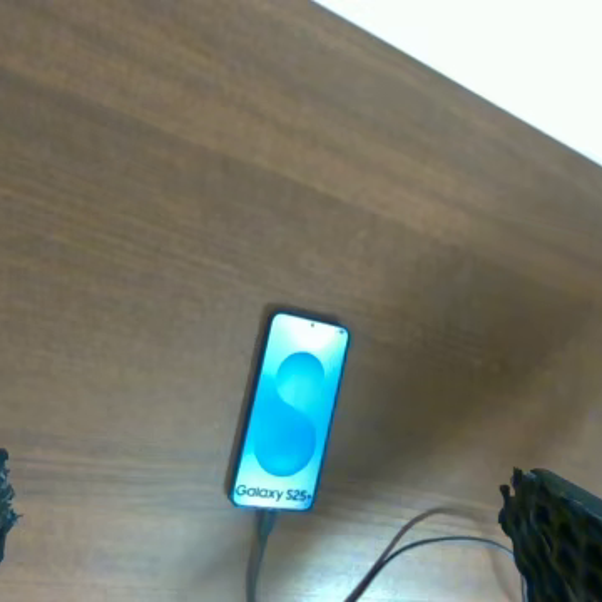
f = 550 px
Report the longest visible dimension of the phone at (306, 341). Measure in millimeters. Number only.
157
